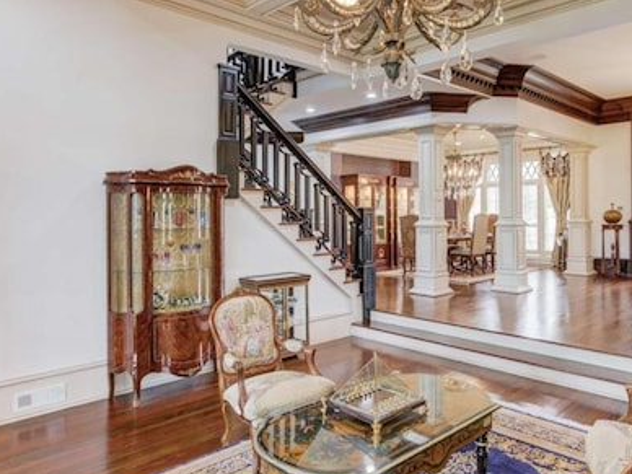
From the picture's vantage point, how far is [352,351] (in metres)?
5.33

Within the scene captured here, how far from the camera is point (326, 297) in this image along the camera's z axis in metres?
5.81

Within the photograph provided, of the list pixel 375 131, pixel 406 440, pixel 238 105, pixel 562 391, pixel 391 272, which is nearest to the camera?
pixel 406 440

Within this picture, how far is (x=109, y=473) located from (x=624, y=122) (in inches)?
384

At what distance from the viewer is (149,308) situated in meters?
4.02

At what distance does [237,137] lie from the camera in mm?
4899

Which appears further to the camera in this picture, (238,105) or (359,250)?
(359,250)

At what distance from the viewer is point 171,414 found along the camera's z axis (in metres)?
3.83

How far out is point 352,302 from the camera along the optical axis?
6.05 metres

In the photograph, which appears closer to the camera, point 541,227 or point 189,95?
point 189,95

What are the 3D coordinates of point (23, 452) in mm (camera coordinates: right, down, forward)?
(-1781, 1321, 3324)

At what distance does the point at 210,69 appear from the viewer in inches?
183

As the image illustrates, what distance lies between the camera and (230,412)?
144 inches

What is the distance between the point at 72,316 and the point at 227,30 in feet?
9.42

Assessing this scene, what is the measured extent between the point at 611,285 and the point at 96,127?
7834 mm

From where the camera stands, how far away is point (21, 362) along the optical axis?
383 centimetres

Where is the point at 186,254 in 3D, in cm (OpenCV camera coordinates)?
(-106, 14, 426)

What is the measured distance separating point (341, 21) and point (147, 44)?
7.39 ft

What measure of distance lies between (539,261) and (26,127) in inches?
412

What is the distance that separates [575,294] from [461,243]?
3.03 meters

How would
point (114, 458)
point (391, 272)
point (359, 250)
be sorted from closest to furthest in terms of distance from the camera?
point (114, 458), point (359, 250), point (391, 272)

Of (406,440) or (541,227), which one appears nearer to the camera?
(406,440)

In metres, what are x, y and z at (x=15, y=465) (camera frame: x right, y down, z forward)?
(-1.73, 1.33, 3.16)
